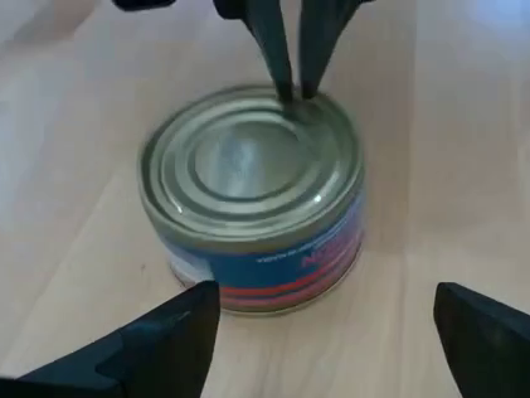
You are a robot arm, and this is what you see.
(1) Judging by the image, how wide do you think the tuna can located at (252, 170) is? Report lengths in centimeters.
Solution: About 7.2 centimeters, judging by the image.
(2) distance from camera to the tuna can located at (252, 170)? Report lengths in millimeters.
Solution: Roughly 132 millimeters.
